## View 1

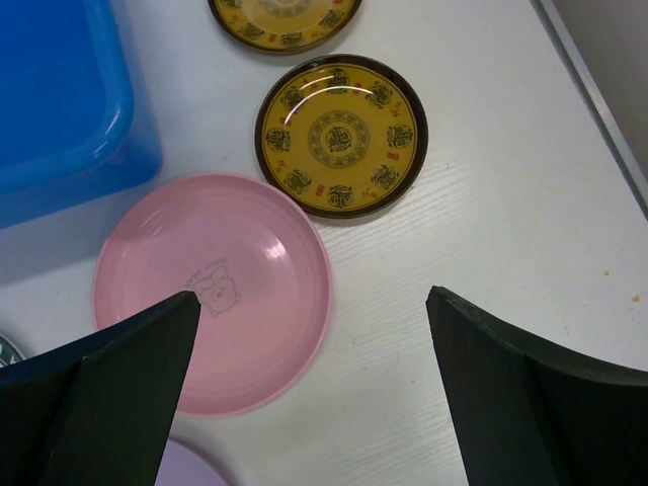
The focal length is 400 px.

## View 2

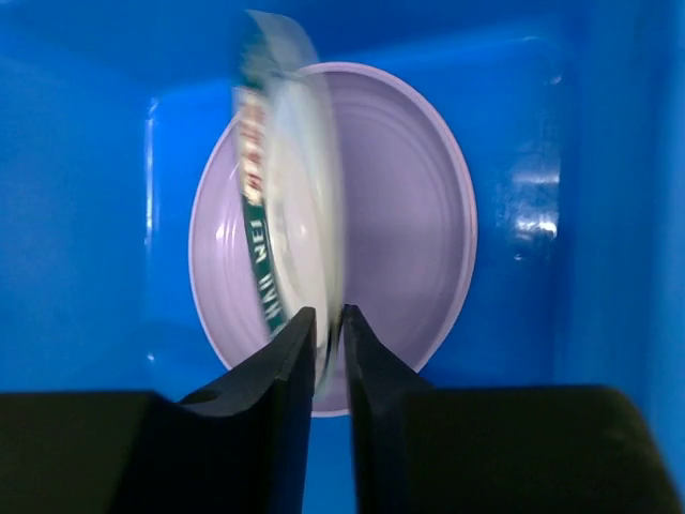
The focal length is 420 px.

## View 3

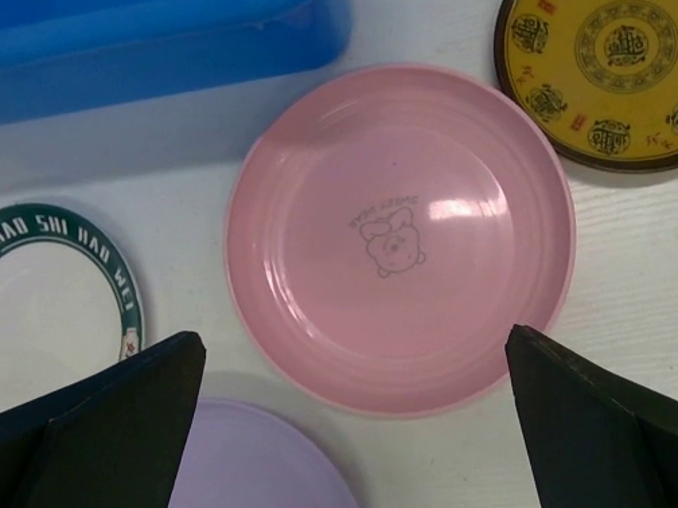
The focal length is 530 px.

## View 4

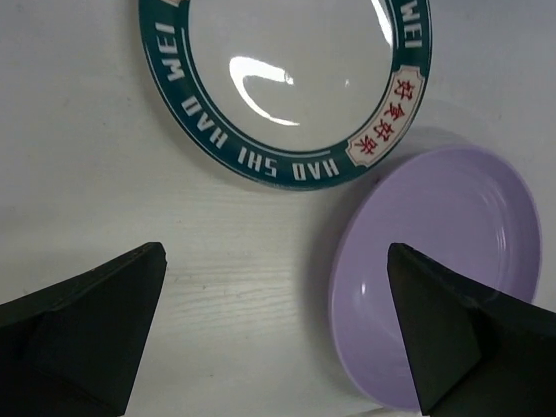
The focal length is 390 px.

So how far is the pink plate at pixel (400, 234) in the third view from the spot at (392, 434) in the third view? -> 0.12 m
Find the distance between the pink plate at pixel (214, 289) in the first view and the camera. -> 0.35 m
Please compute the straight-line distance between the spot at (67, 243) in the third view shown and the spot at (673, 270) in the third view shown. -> 0.38 m
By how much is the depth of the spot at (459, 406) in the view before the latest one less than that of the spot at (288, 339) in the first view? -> 0.05 m
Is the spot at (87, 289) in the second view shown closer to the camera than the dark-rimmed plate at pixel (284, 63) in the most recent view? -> nope
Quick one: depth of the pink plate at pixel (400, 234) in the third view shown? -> 0.32 m
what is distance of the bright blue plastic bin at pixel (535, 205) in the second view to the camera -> 0.22 m
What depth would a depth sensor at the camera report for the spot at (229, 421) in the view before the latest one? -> 0.34 m
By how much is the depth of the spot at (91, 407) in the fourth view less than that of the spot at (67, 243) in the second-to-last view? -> 0.28 m
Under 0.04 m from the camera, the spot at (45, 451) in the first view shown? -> nope
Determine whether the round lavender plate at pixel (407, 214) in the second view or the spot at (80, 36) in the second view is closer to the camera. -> the round lavender plate at pixel (407, 214) in the second view
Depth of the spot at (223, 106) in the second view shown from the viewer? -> 0.33 m
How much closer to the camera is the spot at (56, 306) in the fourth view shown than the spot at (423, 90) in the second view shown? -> 0.16 m
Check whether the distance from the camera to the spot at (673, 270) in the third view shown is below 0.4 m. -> yep
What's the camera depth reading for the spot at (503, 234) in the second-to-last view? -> 0.30 m
